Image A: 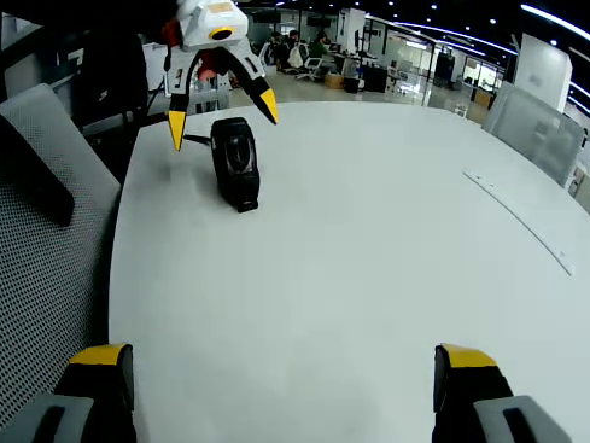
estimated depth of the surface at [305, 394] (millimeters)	144
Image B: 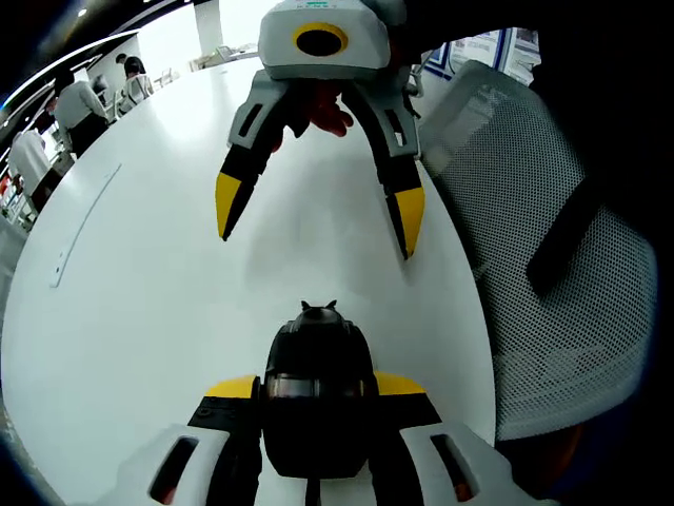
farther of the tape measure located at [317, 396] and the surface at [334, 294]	surface at [334, 294]
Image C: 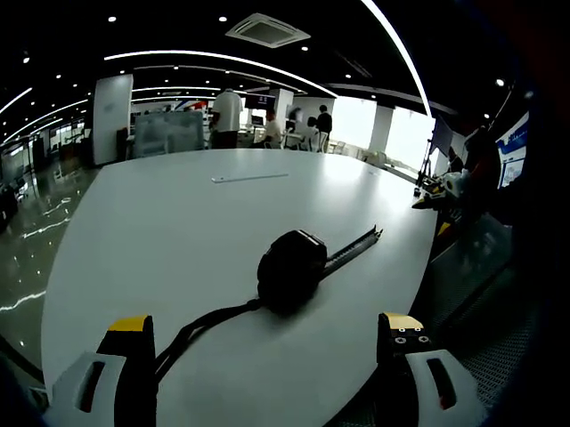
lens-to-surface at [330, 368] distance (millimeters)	146
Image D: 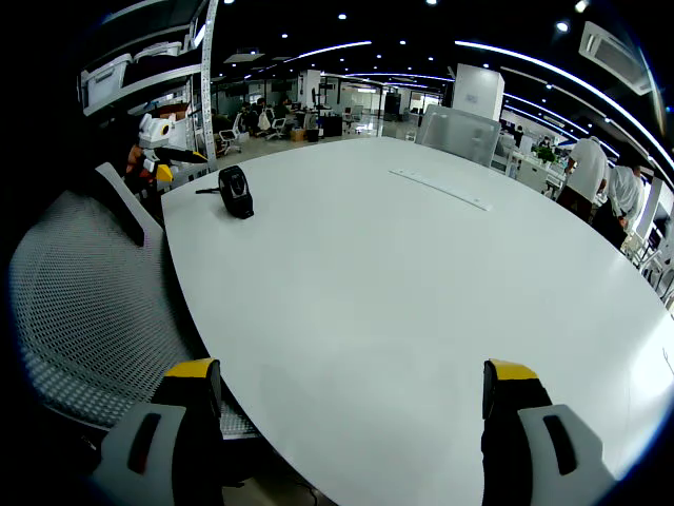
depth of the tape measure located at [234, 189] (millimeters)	365
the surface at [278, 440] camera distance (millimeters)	130
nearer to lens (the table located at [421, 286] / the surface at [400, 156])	table located at [421, 286]
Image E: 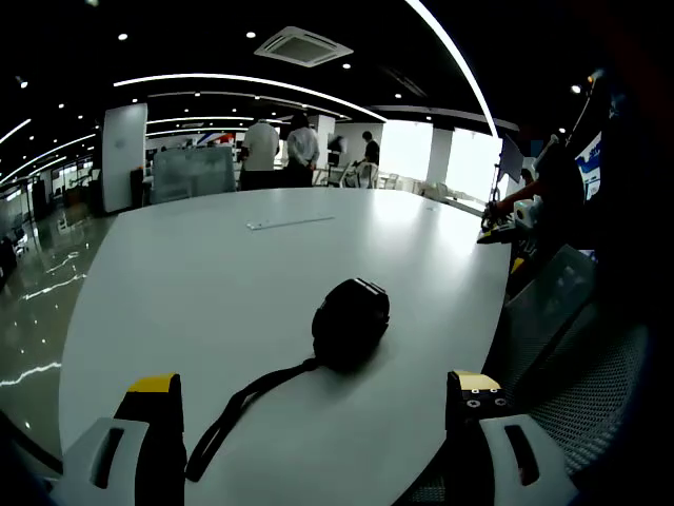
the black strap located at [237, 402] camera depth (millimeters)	167
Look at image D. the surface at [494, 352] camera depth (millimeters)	192
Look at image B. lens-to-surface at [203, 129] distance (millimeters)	342
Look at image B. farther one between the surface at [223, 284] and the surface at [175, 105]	surface at [175, 105]
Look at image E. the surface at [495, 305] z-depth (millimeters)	342
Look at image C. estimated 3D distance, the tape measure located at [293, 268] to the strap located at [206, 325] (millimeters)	116
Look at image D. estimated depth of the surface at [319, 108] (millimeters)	4319
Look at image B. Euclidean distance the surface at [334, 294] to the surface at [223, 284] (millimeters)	97
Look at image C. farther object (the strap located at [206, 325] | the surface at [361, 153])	surface at [361, 153]
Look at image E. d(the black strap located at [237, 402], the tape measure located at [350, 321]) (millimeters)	137
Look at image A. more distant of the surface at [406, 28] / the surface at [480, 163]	surface at [406, 28]
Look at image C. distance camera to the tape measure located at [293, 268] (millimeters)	201
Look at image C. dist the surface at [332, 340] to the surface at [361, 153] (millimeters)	6308
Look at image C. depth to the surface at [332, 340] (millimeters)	176
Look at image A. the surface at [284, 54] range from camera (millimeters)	4505
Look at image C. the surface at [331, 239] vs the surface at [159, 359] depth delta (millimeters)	217
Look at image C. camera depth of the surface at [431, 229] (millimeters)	461
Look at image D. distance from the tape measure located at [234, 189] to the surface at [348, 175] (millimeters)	314
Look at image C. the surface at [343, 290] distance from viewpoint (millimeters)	241
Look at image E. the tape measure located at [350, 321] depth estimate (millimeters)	214
